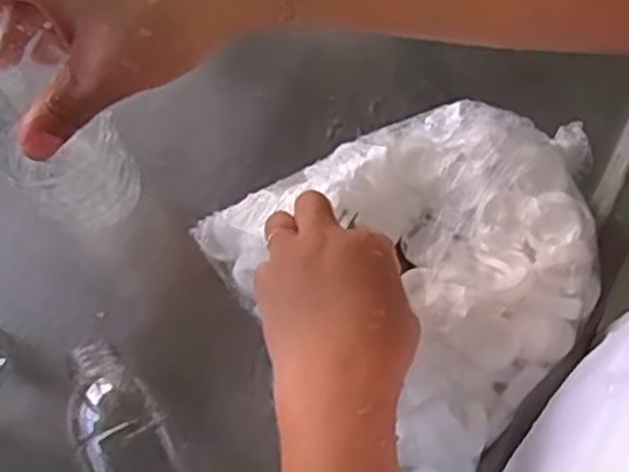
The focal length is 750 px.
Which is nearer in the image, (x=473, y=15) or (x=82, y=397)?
(x=473, y=15)

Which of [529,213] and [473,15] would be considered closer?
[473,15]

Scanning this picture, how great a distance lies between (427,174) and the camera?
1.561 feet

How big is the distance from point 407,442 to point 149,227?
0.734 feet

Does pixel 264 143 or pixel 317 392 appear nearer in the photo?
pixel 317 392

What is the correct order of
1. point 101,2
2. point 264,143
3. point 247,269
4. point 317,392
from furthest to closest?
point 264,143 > point 247,269 > point 317,392 > point 101,2

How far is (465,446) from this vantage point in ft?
1.401

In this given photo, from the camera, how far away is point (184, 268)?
51.5 centimetres

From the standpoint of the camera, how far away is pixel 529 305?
435 millimetres

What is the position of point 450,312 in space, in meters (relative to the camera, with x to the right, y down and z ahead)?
(0.079, 0.045, 0.432)

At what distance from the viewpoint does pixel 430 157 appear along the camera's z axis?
0.477 metres

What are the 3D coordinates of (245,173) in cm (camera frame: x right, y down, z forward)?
(-4.8, -4.4, 53.3)

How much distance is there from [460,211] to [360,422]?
0.205 m

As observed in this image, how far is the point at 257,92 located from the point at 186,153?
65mm

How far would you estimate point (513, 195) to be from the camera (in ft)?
1.523

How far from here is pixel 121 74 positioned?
0.305 metres

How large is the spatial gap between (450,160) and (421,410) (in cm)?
15.8

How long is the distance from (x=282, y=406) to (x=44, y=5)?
0.192 meters

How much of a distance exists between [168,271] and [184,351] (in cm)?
5.5

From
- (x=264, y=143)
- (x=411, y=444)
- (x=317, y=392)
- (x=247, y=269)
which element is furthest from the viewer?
(x=264, y=143)

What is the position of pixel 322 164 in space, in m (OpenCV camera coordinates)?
(0.005, -0.045, 0.480)

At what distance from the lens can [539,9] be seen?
1.038 feet

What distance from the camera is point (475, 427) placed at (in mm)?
430
